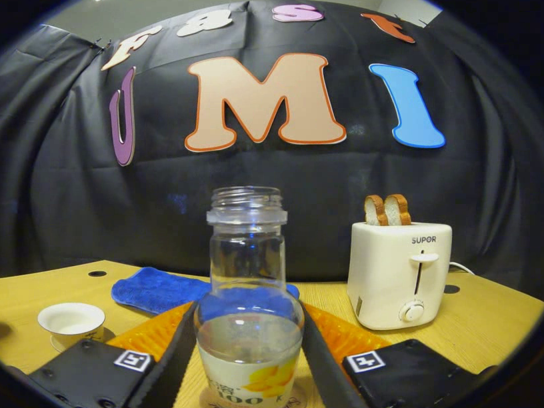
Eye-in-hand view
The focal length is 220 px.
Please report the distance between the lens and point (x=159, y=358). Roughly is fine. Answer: The scene depth at point (x=159, y=358) is 6 centimeters.
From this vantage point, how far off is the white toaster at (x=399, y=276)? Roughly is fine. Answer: The estimated depth of the white toaster at (x=399, y=276) from the camera is 22 centimeters.
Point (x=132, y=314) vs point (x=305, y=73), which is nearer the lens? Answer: In the comparison between point (x=132, y=314) and point (x=305, y=73), the closer to the camera is point (x=132, y=314).
